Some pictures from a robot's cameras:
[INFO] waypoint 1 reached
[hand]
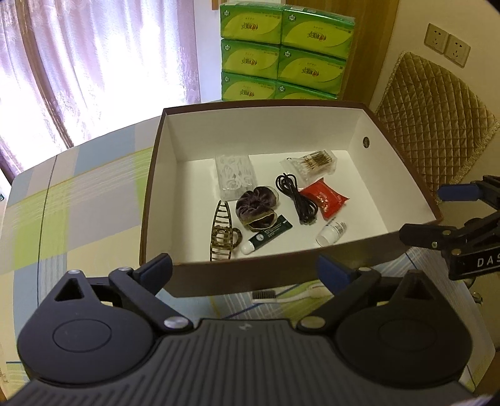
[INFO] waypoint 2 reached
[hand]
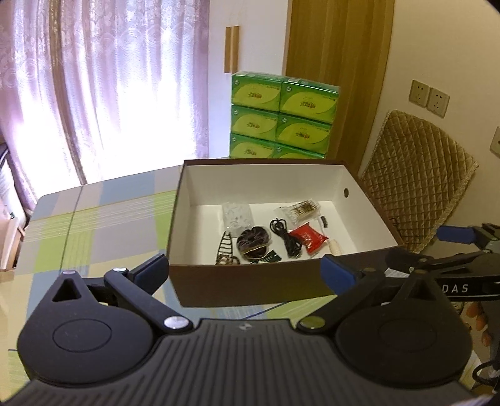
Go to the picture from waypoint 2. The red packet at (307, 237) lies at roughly 42.5 cm from the camera.
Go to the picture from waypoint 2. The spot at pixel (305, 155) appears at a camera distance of 57.3 cm.
